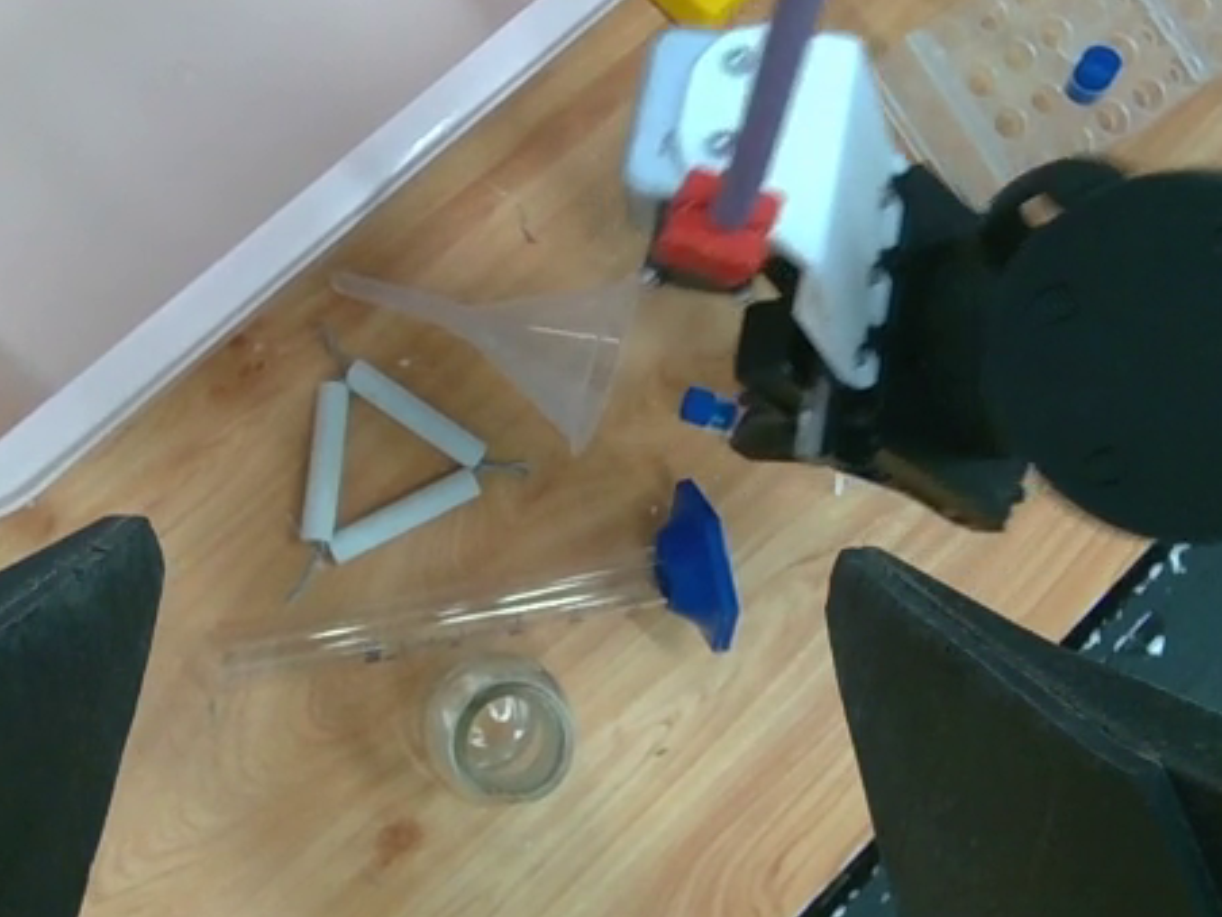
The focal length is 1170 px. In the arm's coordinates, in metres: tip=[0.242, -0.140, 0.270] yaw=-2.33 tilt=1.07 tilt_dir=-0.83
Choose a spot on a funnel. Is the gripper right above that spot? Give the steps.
Funnel: pixel (547, 336)
Going straight down, the gripper lands at: (406, 602)
Error right in the picture ≈ 0.048 m
Error up in the picture ≈ 0.095 m
Picture right, in the arm's axes = (cos(yaw), sin(yaw)) = (cos(-2.33), sin(-2.33)) = (-0.688, -0.725)
Picture up, in the arm's axes = (-sin(yaw), cos(yaw)) = (0.725, -0.688)
Move = error right × picture right + error up × picture up = 0.048 × (-0.688, -0.725) + 0.095 × (0.725, -0.688) = (0.036, -0.100) m
Target = tip + move = (0.242, -0.140) + (0.036, -0.100) = (0.278, -0.240) m
Distance to move = √(0.036² + (-0.100)²) = 0.106 m
Lined up (within 0.02 m)? 0.106 ≥ 0.02, so no
